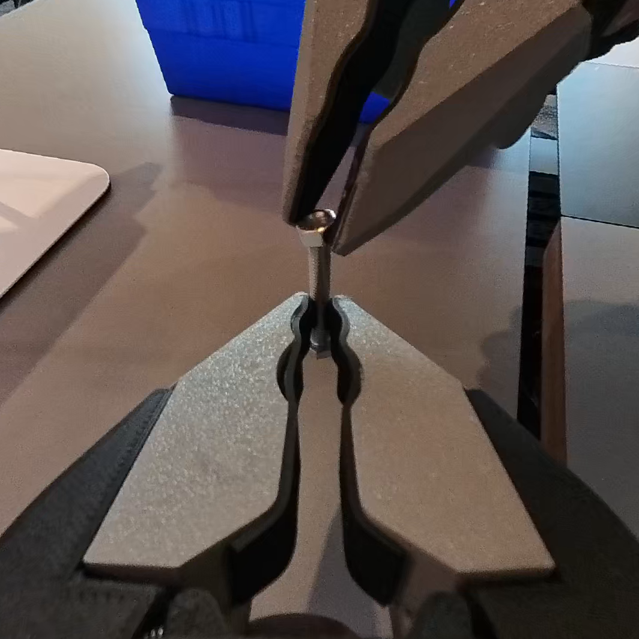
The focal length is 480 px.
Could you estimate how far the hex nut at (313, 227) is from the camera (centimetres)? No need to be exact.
12
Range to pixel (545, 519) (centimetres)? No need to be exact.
7
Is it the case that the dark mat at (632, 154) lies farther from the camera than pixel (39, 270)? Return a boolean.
True
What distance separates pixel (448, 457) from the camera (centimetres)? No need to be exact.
8
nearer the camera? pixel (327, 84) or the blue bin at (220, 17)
pixel (327, 84)
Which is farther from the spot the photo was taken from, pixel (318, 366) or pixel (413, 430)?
pixel (318, 366)
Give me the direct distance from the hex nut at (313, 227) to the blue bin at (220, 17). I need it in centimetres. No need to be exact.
32
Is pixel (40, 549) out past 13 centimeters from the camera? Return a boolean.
False
